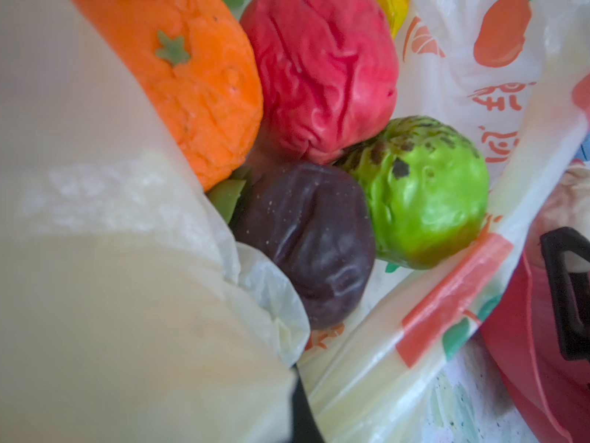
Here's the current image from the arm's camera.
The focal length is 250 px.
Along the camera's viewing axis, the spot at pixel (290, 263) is 8 cm out.
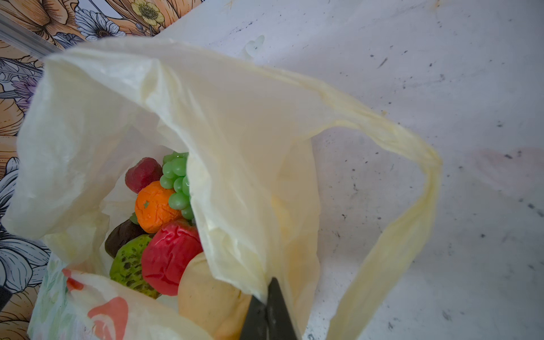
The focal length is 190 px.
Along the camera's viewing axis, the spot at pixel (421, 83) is 16 cm out.
